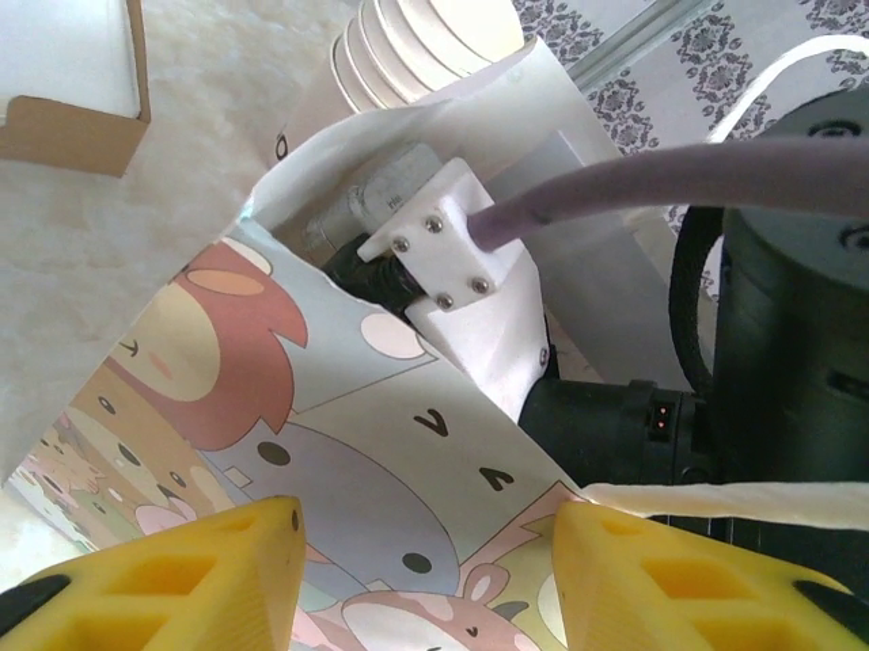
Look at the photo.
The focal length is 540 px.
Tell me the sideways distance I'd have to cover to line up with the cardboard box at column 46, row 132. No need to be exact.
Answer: 8 inches left
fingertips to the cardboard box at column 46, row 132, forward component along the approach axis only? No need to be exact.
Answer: Roughly 9 inches
